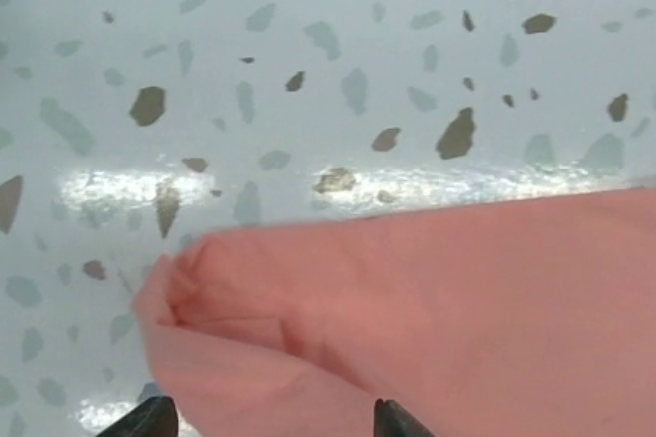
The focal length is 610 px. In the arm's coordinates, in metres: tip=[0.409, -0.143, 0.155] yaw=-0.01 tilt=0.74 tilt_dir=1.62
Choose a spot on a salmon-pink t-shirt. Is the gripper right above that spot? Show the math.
Salmon-pink t-shirt: pixel (498, 337)
Where the gripper would land: (300, 330)
Offset right in the image ≈ 0.094 m
Offset up in the image ≈ -0.002 m
Image right, in the arm's axes = (cos(yaw), sin(yaw)) = (cos(-0.01), sin(-0.01)) = (1.000, -0.010)
Image up, in the arm's axes = (-sin(yaw), cos(yaw)) = (0.010, 1.000)
Move = offset right * image right + offset up * image up = 0.094 * (1.000, -0.010) + (-0.002) * (0.010, 1.000) = (0.094, -0.003) m
New position = tip + move = (0.409, -0.143) + (0.094, -0.003) = (0.503, -0.146) m
Length of the move = sqrt(0.094^2 + (-0.003)^2) = 0.094 m
Lined up (within 0.02 m)? 0.094 >= 0.02, so no
